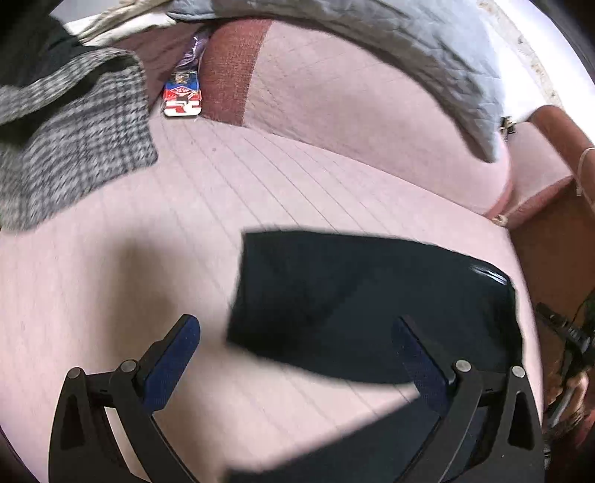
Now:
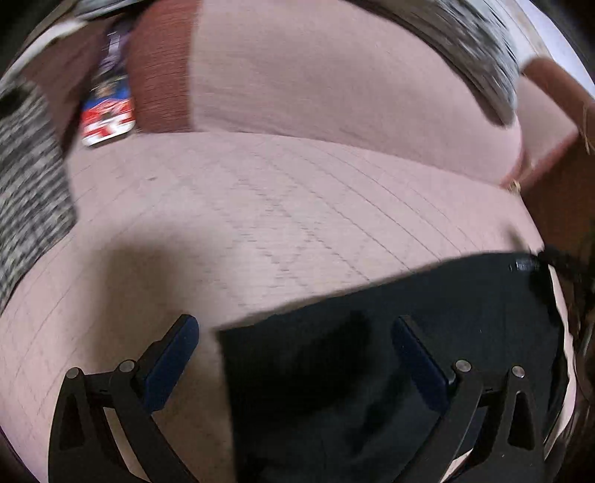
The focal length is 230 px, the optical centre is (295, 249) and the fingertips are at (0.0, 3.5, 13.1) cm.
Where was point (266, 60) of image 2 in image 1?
[298, 86]
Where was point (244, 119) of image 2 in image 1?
[277, 125]
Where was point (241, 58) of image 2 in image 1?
[282, 81]
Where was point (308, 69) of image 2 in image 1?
[326, 97]
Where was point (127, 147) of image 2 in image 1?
[195, 125]
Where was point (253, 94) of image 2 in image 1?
[286, 109]
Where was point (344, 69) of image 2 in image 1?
[352, 101]
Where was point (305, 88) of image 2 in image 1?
[322, 111]
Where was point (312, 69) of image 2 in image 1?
[329, 97]
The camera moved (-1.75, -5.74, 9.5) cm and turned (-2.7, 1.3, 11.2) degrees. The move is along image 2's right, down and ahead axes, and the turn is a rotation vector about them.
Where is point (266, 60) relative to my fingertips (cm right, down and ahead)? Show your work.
Same point in image 1: (298, 86)
Lens distortion: too large to triangulate
Estimated depth ~ 16.8 cm
Right of the camera ~ -2.9 cm
Down from the camera ~ -18.7 cm
Offset = (right, down, depth) - fingertips = (-2.9, -18.7, 16.8) - (0.0, 3.5, 13.1) = (-2.9, -22.2, 3.7) cm
Would the fingertips close on that exact spot? no
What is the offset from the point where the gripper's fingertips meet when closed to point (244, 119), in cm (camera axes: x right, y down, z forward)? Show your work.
Same point in image 1: (277, 125)
Lens distortion: too large to triangulate
Estimated depth ~ 21.5 cm
Right of the camera ~ -5.6 cm
Down from the camera ~ -14.1 cm
Offset = (right, down, depth) - fingertips = (-5.6, -14.1, 21.5) - (0.0, 3.5, 13.1) = (-5.6, -17.6, 8.4) cm
Would the fingertips close on that exact spot? no
